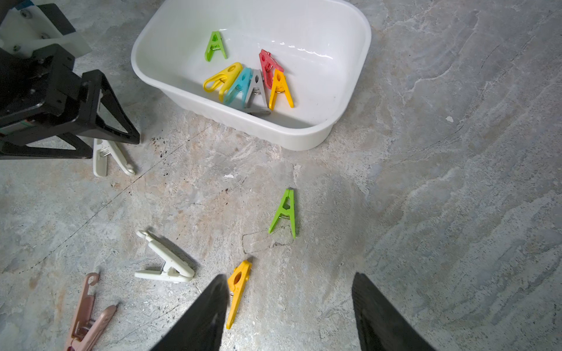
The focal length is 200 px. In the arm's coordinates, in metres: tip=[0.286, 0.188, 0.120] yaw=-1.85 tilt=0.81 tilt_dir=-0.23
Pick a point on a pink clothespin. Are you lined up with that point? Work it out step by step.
Pink clothespin: pixel (87, 316)
Going straight down, the gripper lands at: (292, 266)
Error right in the picture ≈ -0.206 m
Error up in the picture ≈ -0.046 m
Picture right, in the arm's axes = (cos(yaw), sin(yaw)) = (cos(-1.85), sin(-1.85)) = (-0.276, -0.961)
Picture up, in the arm's axes = (-sin(yaw), cos(yaw)) = (0.961, -0.276)
Move = error right × picture right + error up × picture up = -0.206 × (-0.276, -0.961) + (-0.046) × (0.961, -0.276) = (0.013, 0.211) m
New position = tip + move = (0.286, 0.188) + (0.013, 0.211) = (0.299, 0.399) m
Distance to move = √(0.013² + 0.211²) = 0.211 m
Lined up (within 0.02 m)? 0.211 ≥ 0.02, so no
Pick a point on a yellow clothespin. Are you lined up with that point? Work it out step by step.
Yellow clothespin: pixel (238, 291)
Going straight down, the gripper lands at: (292, 266)
Error right in the picture ≈ -0.051 m
Error up in the picture ≈ -0.021 m
Picture right, in the arm's axes = (cos(yaw), sin(yaw)) = (cos(-1.85), sin(-1.85)) = (-0.276, -0.961)
Picture up, in the arm's axes = (-sin(yaw), cos(yaw)) = (0.961, -0.276)
Move = error right × picture right + error up × picture up = -0.051 × (-0.276, -0.961) + (-0.021) × (0.961, -0.276) = (-0.006, 0.055) m
New position = tip + move = (0.286, 0.188) + (-0.006, 0.055) = (0.280, 0.243) m
Distance to move = √((-0.006)² + 0.055²) = 0.055 m
Lined up (within 0.02 m)? 0.055 ≥ 0.02, so no
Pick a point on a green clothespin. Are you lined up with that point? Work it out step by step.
Green clothespin: pixel (288, 200)
Going straight down, the gripper lands at: (292, 266)
Error right in the picture ≈ -0.005 m
Error up in the picture ≈ 0.063 m
Picture right, in the arm's axes = (cos(yaw), sin(yaw)) = (cos(-1.85), sin(-1.85)) = (-0.276, -0.961)
Picture up, in the arm's axes = (-sin(yaw), cos(yaw)) = (0.961, -0.276)
Move = error right × picture right + error up × picture up = -0.005 × (-0.276, -0.961) + 0.063 × (0.961, -0.276) = (0.062, -0.013) m
New position = tip + move = (0.286, 0.188) + (0.062, -0.013) = (0.348, 0.175) m
Distance to move = √(0.062² + (-0.013)²) = 0.063 m
Lined up (within 0.02 m)? 0.063 ≥ 0.02, so no
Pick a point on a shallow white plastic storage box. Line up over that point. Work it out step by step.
Shallow white plastic storage box: pixel (307, 138)
Going straight down, the gripper lands at: (292, 266)
Error right in the picture ≈ 0.015 m
Error up in the picture ≈ 0.107 m
Picture right, in the arm's axes = (cos(yaw), sin(yaw)) = (cos(-1.85), sin(-1.85)) = (-0.276, -0.961)
Picture up, in the arm's axes = (-sin(yaw), cos(yaw)) = (0.961, -0.276)
Move = error right × picture right + error up × picture up = 0.015 × (-0.276, -0.961) + 0.107 × (0.961, -0.276) = (0.099, -0.044) m
New position = tip + move = (0.286, 0.188) + (0.099, -0.044) = (0.385, 0.144) m
Distance to move = √(0.099² + (-0.044)²) = 0.108 m
Lined up already (within 0.02 m)? 0.108 ≥ 0.02, so no
